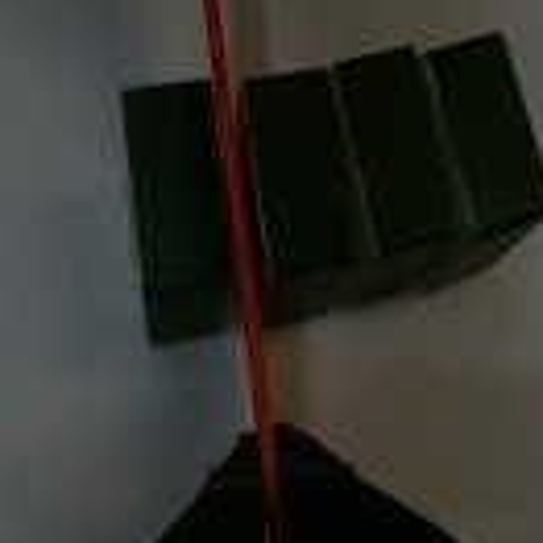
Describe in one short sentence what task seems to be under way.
The gripper seems to be positioned over a row of dark blocks, perhaps to handle them or the red cord.
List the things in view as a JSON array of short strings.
["four dark green blocks", "red cord-like strip", "black gripper part", "pale surface"]
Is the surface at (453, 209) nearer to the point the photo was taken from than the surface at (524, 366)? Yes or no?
yes
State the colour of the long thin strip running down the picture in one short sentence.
The long thin strip is red.
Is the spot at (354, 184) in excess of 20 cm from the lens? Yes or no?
no
